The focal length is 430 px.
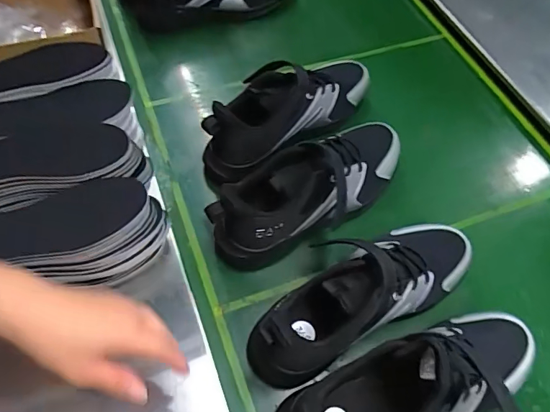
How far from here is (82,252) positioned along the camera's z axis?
41.0cm

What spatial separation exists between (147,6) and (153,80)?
0.425 feet

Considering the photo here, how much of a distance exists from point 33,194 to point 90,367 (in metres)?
0.227

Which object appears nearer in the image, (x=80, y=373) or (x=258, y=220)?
(x=80, y=373)

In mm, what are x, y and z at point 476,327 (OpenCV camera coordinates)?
(212, 128, 460)

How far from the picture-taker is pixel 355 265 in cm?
44.4

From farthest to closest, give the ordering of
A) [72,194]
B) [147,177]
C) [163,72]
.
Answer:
[163,72]
[147,177]
[72,194]

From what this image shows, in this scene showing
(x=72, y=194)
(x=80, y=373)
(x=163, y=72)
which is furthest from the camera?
(x=163, y=72)

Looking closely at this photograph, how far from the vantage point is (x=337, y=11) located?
1088 millimetres

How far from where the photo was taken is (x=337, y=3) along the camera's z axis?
1078 mm

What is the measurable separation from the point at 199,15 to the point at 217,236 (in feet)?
1.371

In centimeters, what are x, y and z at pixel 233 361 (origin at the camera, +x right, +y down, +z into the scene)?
(-4.6, 17.4, 48.5)

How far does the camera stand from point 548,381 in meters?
0.490

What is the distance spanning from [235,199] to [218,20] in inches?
17.37

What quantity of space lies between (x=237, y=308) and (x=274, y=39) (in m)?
0.524

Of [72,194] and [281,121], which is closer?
[72,194]

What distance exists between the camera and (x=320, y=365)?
436 mm

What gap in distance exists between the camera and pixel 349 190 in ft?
1.792

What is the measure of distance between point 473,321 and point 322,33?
1.921 feet

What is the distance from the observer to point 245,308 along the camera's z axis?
518mm

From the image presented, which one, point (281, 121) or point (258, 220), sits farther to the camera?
point (281, 121)

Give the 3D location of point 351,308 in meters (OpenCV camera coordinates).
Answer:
(0.074, 0.099, 0.419)

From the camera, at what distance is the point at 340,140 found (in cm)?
55.9
